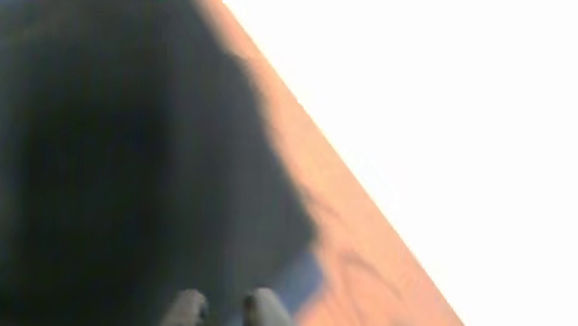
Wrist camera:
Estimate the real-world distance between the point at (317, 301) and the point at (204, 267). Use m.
~0.266 meters
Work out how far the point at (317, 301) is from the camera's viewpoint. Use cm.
~49.9 centimeters
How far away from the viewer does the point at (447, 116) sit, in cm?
~51.8 centimeters
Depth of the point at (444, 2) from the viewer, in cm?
~45.8 centimeters
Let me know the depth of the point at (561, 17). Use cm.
~43.0 centimeters
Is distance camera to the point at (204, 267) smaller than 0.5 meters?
yes
